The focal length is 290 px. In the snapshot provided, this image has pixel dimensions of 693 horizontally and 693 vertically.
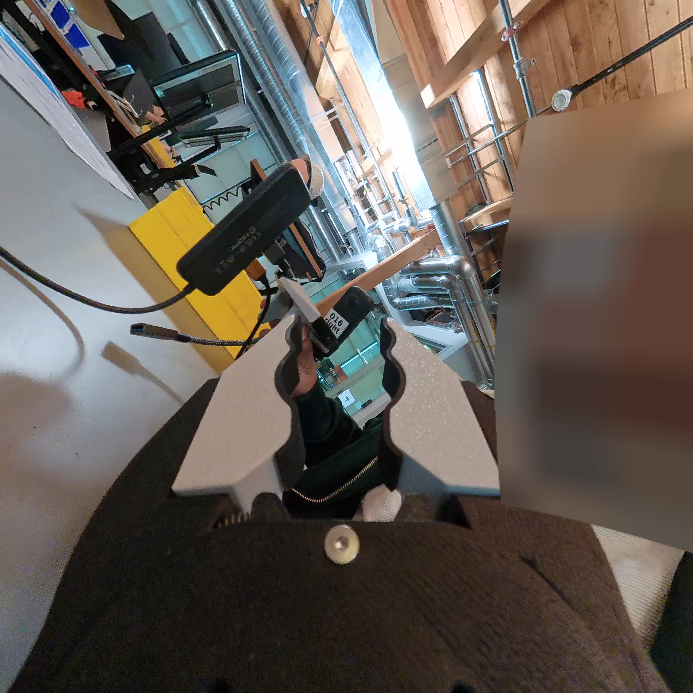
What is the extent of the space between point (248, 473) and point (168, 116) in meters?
1.51

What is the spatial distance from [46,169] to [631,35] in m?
2.95

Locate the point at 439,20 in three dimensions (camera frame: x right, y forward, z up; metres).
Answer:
(0.826, 2.583, 2.898)

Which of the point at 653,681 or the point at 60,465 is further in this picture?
the point at 60,465

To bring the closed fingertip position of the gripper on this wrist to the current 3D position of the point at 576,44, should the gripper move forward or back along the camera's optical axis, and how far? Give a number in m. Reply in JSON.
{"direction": "forward", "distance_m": 1.787}

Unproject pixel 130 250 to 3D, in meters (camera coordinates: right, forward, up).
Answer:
(-0.281, 0.377, 0.125)

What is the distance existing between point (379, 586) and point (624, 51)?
3.04 m

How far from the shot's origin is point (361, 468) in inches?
15.02

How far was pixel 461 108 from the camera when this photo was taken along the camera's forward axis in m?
2.89

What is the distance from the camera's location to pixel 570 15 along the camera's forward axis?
1.88 m

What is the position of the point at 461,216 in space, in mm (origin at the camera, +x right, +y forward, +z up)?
(1345, 3411, 1531)

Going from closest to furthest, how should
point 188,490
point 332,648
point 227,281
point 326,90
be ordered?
1. point 332,648
2. point 188,490
3. point 227,281
4. point 326,90

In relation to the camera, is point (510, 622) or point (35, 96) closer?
point (510, 622)

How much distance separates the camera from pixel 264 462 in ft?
0.22

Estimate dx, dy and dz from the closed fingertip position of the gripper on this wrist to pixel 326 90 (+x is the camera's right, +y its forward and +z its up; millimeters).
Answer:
(-302, 4148, 3779)

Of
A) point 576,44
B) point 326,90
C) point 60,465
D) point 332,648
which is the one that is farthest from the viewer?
point 326,90

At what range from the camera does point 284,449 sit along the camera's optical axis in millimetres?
71

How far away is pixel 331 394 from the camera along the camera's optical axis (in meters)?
4.50

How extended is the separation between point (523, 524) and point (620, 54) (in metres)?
3.02

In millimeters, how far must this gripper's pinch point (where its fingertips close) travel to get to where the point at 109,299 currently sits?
225

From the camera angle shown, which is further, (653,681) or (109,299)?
(109,299)

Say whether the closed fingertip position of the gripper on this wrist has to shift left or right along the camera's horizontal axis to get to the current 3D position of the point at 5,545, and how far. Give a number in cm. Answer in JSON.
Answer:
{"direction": "left", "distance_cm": 10.7}

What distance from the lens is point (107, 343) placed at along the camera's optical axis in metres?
0.21

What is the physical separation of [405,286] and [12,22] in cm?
436.4

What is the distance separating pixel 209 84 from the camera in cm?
106.4

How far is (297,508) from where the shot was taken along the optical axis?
375mm

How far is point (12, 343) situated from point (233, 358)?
0.39 m
